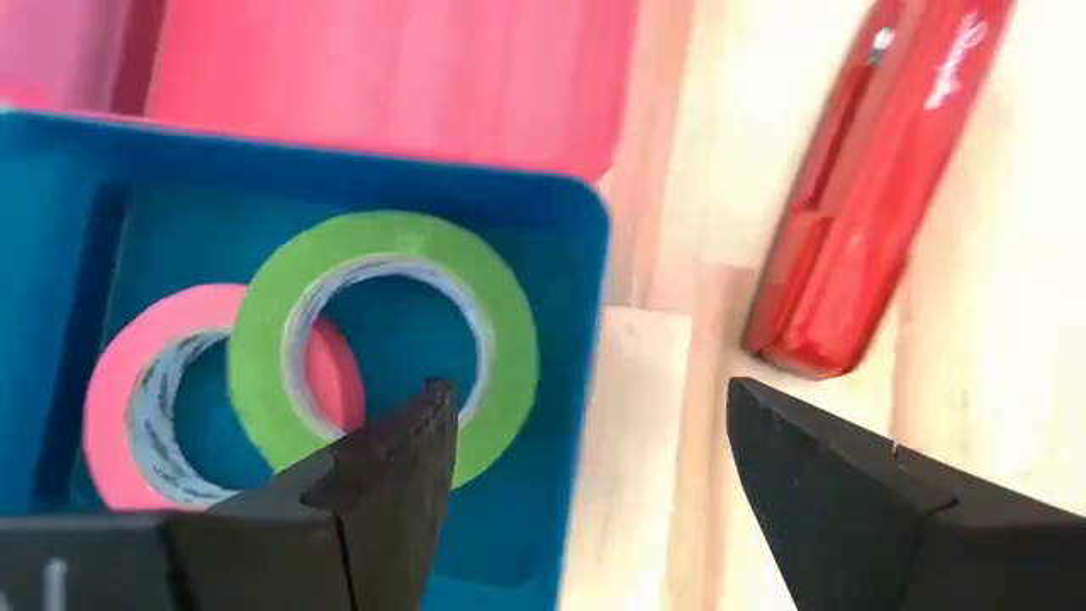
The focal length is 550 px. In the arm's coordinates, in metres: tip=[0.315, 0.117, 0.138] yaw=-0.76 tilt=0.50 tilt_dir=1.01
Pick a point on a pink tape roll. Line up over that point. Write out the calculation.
Pink tape roll: at (163, 408)
Spot straight below the gripper: (605, 397)
Error right in the image: about -0.207 m
Error up in the image: about -0.005 m
Image right, in the arm's axes = (cos(yaw), sin(yaw)) = (cos(-0.76), sin(-0.76)) = (0.725, -0.689)
Image up, in the arm's axes = (-sin(yaw), cos(yaw)) = (0.689, 0.725)
Move = error right * image right + error up * image up = -0.207 * (0.725, -0.689) + (-0.005) * (0.689, 0.725) = (-0.154, 0.139) m
Goal = tip + move = (0.315, 0.117) + (-0.154, 0.139) = (0.161, 0.256) m
Distance to move = sqrt((-0.154)^2 + 0.139^2) = 0.207 m
Lined up to begin with (within 0.02 m)? 0.207 >= 0.02, so no
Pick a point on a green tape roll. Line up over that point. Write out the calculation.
Green tape roll: at (389, 340)
Spot straight below the gripper: (605, 397)
Error right in the image: about -0.102 m
Error up in the image: about 0.027 m
Image right, in the arm's axes = (cos(yaw), sin(yaw)) = (cos(-0.76), sin(-0.76)) = (0.725, -0.689)
Image up, in the arm's axes = (-sin(yaw), cos(yaw)) = (0.689, 0.725)
Move = error right * image right + error up * image up = -0.102 * (0.725, -0.689) + 0.027 * (0.689, 0.725) = (-0.055, 0.090) m
Goal = tip + move = (0.315, 0.117) + (-0.055, 0.090) = (0.260, 0.207) m
Distance to move = sqrt((-0.055)^2 + 0.090^2) = 0.105 m
Lined up to begin with (within 0.02 m)? 0.105 >= 0.02, so no
